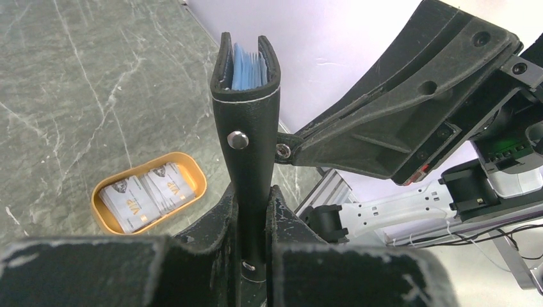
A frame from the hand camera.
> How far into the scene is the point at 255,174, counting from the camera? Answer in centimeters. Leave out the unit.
9.5
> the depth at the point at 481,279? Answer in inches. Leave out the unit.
31.6
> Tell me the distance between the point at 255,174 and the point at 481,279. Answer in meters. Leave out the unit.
1.010
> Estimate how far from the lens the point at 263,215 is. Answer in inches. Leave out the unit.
3.8
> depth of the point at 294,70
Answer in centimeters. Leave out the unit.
78.3
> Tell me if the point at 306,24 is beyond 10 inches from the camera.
yep
